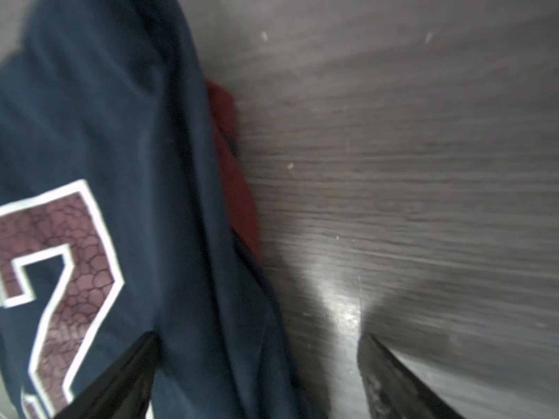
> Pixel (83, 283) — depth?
about 0.098m
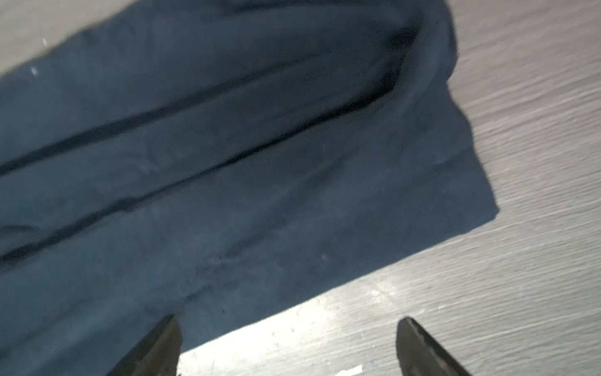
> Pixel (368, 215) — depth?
about 0.194m
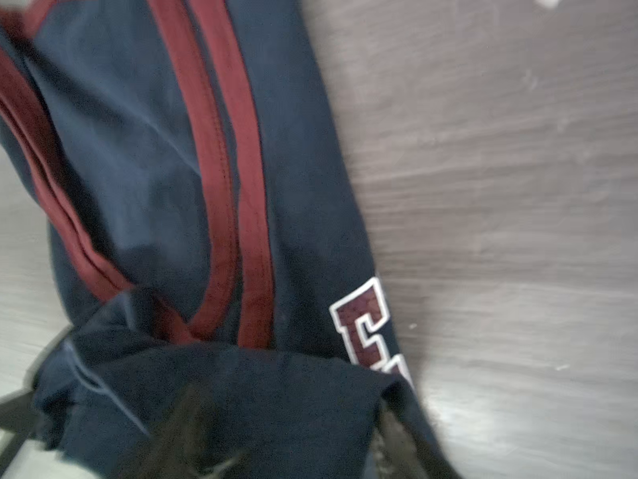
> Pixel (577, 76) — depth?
about 0.098m
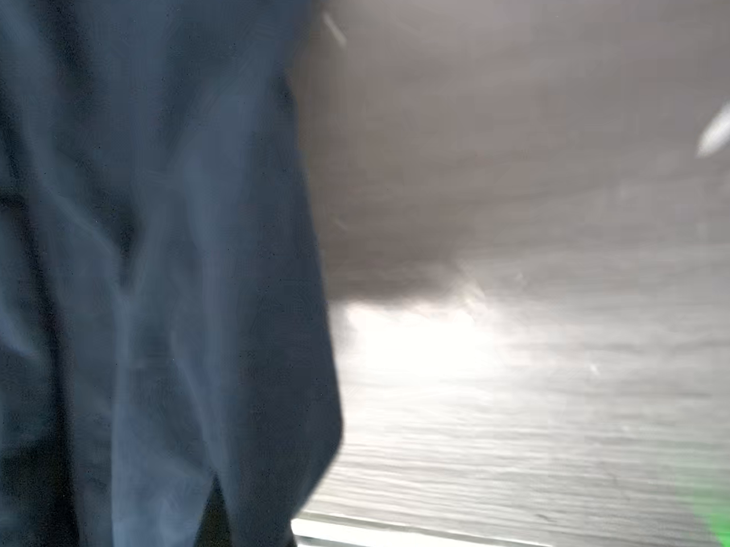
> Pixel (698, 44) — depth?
about 0.116m
